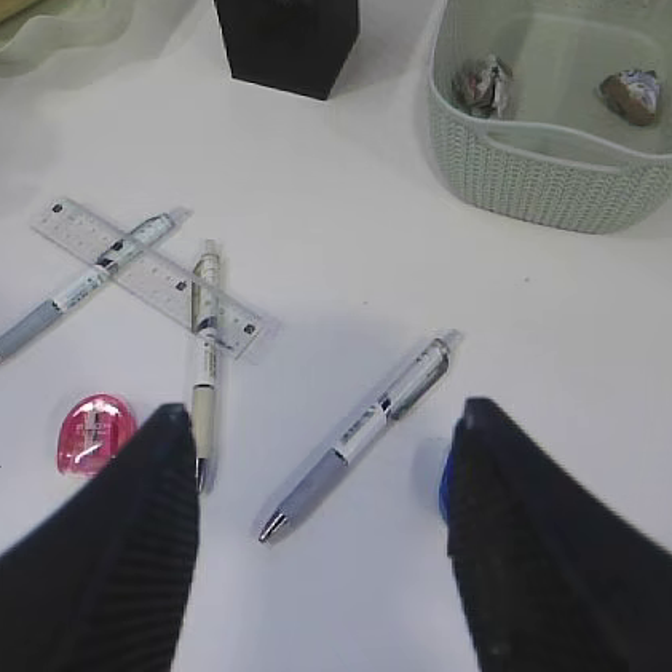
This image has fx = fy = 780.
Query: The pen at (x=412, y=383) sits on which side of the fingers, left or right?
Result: right
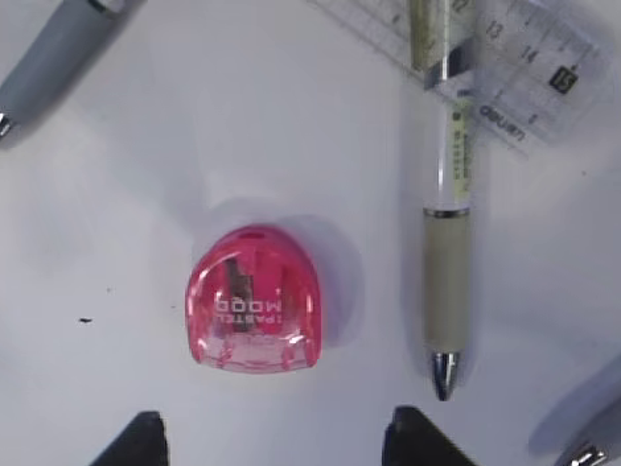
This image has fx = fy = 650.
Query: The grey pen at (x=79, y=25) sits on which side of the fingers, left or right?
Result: left
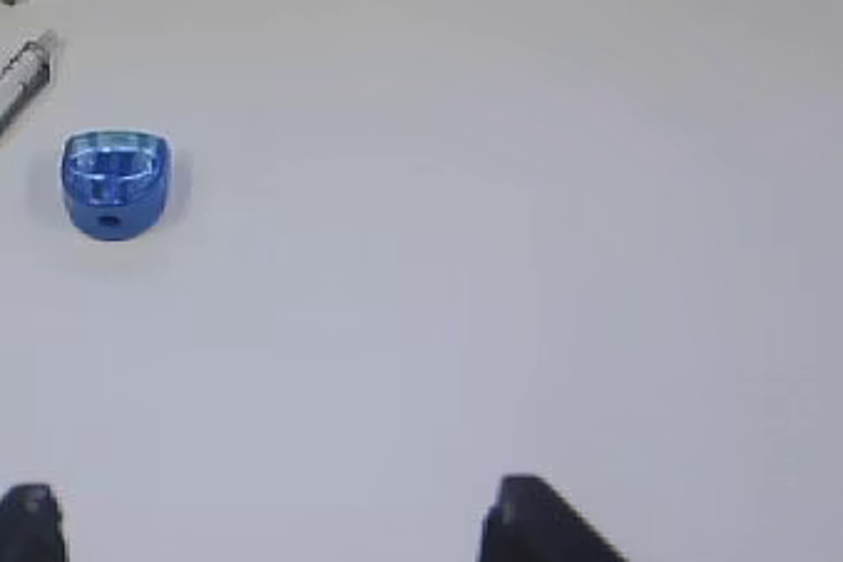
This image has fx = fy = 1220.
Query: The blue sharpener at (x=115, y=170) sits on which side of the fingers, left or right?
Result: left
